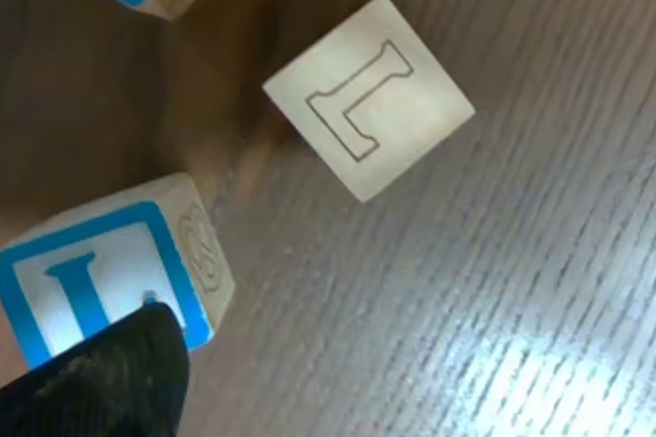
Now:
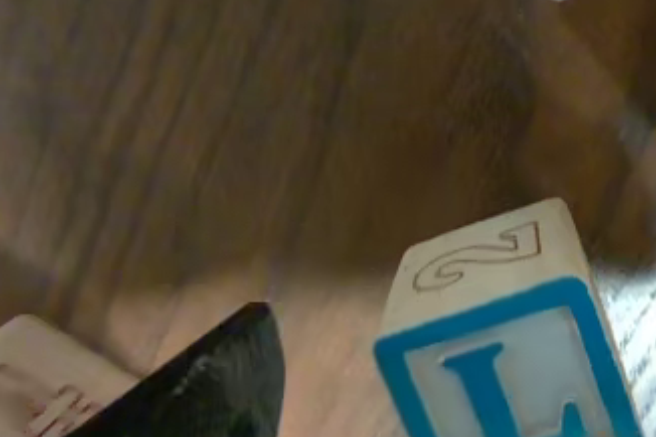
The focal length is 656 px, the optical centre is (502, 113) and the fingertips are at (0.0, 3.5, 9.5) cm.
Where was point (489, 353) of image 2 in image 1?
[84, 260]
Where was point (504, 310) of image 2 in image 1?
[94, 227]
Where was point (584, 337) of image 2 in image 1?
[158, 243]
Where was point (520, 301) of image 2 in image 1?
[107, 219]
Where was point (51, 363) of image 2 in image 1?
out of view
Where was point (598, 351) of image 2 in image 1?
[169, 253]
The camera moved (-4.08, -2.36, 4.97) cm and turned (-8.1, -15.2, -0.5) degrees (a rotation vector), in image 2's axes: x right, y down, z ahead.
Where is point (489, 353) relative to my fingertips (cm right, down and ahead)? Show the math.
Match in image 1: (84, 260)
Lens distortion: small
Corrected for the turn = (84, 260) rotated by (8.1, 15.2, 0.5) degrees = (302, 151)
Disparity in y = 151 - 353 = -202 px
Pixels from centre = 151 - 113 = 38 px
Depth = (focal length * move down - pixels from centre * move ahead) / disparity = (656 * (-2.36) - 38 * 4.97) / (-202) = (-1548.16 - 188.86) / (-202) = -1737.02 / (-202) = 8.6 cm
Right of the camera = (x - centre x) * depth / focal length = (489 - 502) * 8.6 / 656 = -0.2 cm
Down from the camera = (y - centre y) * depth / focal length = (353 - 113) * 8.6 / 656 = 3.1 cm
From the fingertips = (right, down, depth) - fingertips = (-0.2, 3.1, 8.6) - (0.0, 3.5, 9.5) = (-0.2, -0.4, -0.9) cm
Between the fingers? yes
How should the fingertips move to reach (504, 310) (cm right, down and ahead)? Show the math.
Match in image 1: (94, 227)
Lens distortion: small
Corrected for the turn = (94, 227) rotated by (8.1, 15.2, 0.5) degrees = (309, 123)
Disparity in x = 309 - 504 = -195 px
Pixels from centre = 309 - 502 = -193 px
Depth = (focal length * move right - pixels from centre * move ahead) / disparity = (656 * (-4.08) - (-193) * 4.97) / (-195) = (-2676.48 - (-959.21)) / (-195) = -1717.27 / (-195) = 8.8 cm
Right of the camera = (x - centre x) * depth / focal length = (504 - 502) * 8.8 / 656 = 0.0 cm
Down from the camera = (y - centre y) * depth / focal length = (310 - 113) * 8.8 / 656 = 2.6 cm
From the fingertips = (right, down, depth) - fingertips = (0.0, 2.6, 8.8) - (0.0, 3.5, 9.5) = (0.0, -0.9, -0.7) cm
Between the fingers? maybe
